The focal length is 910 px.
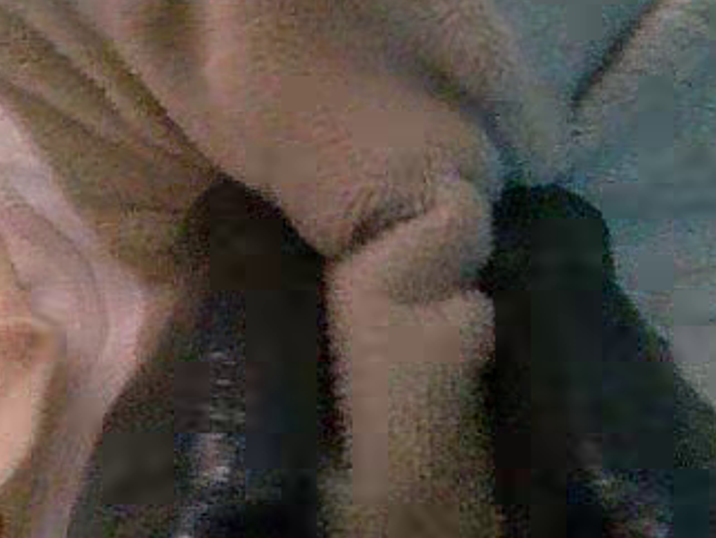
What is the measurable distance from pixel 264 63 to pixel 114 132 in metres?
0.022

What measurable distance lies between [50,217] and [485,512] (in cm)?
5.7

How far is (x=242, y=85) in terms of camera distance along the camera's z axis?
7.5 cm

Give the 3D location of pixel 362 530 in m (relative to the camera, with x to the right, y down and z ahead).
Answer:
(0.000, 0.018, 0.065)

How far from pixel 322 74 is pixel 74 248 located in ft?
0.131

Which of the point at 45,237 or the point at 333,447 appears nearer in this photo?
the point at 333,447

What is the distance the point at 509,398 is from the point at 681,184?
4.3 centimetres

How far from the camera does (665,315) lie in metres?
0.098

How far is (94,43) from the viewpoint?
0.084m

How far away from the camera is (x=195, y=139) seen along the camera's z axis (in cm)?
8.2

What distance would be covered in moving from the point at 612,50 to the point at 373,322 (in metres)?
0.042

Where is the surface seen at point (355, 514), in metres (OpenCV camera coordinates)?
(0.000, 0.017, 0.065)

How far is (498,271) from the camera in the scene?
0.071 metres

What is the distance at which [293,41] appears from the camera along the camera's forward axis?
7.4 centimetres

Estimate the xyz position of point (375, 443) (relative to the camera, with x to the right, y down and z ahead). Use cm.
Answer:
(0.1, 1.2, 6.5)

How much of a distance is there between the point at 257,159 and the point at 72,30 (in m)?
0.025

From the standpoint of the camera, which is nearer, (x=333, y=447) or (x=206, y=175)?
(x=333, y=447)

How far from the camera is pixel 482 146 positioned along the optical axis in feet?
0.251

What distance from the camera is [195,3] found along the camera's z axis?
76 millimetres

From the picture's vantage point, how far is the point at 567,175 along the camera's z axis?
0.090 m

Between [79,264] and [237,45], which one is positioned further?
[79,264]
